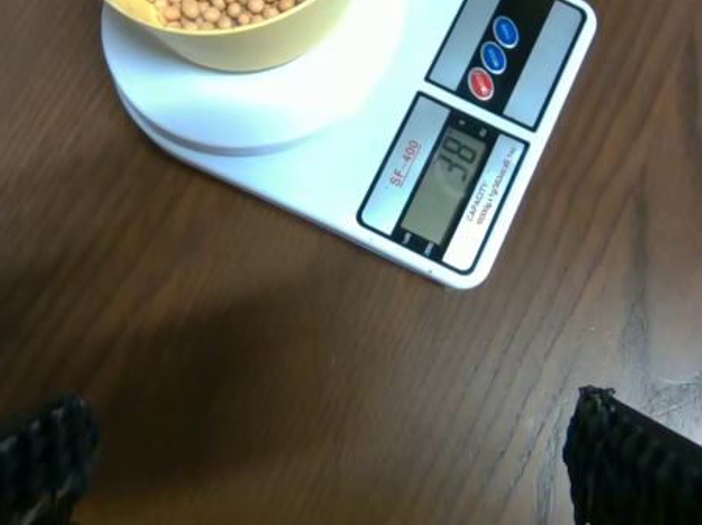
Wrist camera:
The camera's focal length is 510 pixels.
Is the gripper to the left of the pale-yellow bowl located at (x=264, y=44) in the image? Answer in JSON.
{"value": false}
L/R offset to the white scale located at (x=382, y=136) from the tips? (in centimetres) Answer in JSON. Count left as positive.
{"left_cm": -2}
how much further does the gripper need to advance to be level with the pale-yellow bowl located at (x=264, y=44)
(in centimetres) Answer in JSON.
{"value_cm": 13}
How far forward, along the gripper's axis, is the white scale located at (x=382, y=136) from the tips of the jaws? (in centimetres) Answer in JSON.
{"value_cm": 15}
